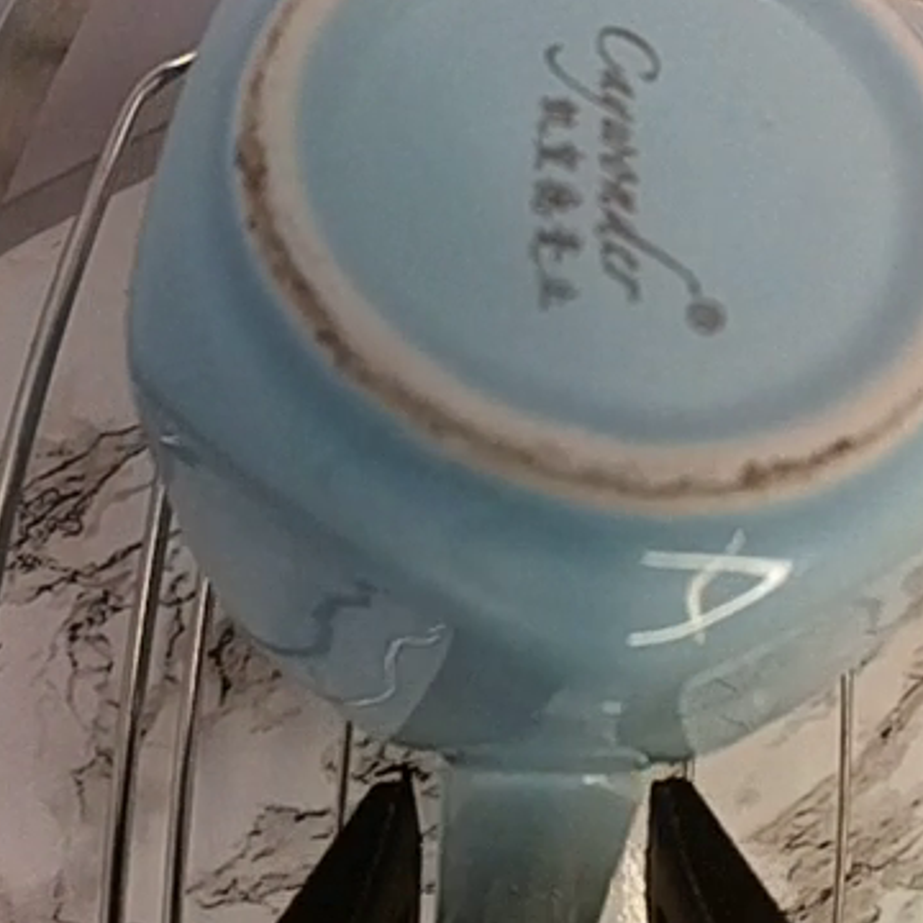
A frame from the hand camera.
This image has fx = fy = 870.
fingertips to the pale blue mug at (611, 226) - 7.6 cm
